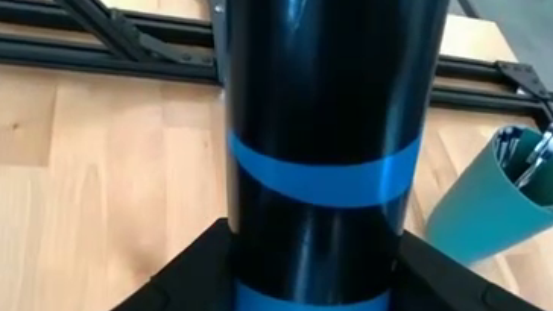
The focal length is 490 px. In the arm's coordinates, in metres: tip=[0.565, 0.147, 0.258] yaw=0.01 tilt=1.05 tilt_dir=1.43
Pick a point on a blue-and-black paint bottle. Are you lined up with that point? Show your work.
Blue-and-black paint bottle: at (333, 100)
Where the gripper would land if lowered vertically: (309, 241)
Gap right in the picture: about -0.013 m (measured parallel to the ground, though from here the point appears right of the landing spot)
Gap up in the picture: about -0.003 m
Picture right, in the arm's axes = (cos(yaw), sin(yaw)) = (cos(0.01), sin(0.01)) = (1.000, 0.010)
Picture up, in the arm's axes = (-sin(yaw), cos(yaw)) = (-0.010, 1.000)
Move = gap right * picture right + gap up * picture up = -0.013 * (1.000, 0.010) + (-0.003) * (-0.010, 1.000) = (-0.013, -0.003) m
Target = tip + move = (0.565, 0.147) + (-0.013, -0.003) = (0.552, 0.144) m
Distance to move = sqrt((-0.013)^2 + (-0.003)^2) = 0.013 m
Lined up (within 0.02 m)? 0.013 < 0.02, so yes
